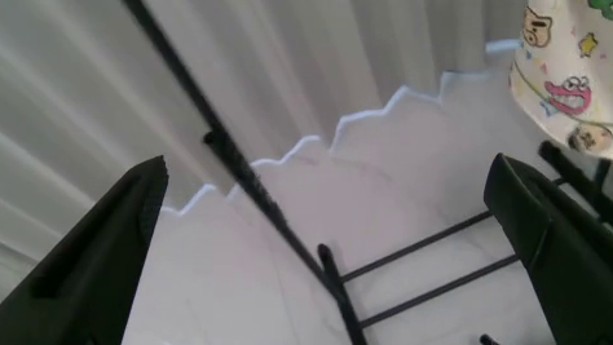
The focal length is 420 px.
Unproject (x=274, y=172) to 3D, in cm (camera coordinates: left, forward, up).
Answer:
(11.5, 151.9, -0.1)

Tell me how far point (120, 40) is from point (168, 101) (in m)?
0.22

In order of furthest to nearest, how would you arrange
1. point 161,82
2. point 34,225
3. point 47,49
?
point 34,225 > point 161,82 > point 47,49

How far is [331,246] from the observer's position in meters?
1.27

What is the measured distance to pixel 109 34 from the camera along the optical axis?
3.465ft

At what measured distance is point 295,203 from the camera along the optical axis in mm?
1410

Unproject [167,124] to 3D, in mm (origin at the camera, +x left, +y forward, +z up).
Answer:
(429, 1287, 147)

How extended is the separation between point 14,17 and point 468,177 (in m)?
1.26

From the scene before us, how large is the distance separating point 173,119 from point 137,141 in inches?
5.70

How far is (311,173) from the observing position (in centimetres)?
146.3

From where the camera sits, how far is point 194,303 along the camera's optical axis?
1.30 m

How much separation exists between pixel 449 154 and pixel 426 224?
25.7cm

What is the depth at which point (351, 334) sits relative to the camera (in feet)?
3.49

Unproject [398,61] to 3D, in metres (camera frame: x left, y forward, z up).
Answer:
(-0.307, 1.423, 0.371)

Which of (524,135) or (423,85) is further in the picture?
(423,85)

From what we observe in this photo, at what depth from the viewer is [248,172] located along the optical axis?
66.2cm

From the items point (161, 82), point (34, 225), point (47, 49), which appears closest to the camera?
point (47, 49)

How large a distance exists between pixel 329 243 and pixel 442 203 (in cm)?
35.4

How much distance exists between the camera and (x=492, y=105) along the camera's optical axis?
1.39 m

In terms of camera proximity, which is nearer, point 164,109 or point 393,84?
point 164,109

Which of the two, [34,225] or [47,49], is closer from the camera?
[47,49]

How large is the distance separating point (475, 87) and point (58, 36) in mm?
1263

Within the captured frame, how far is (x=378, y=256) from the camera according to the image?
3.942 ft
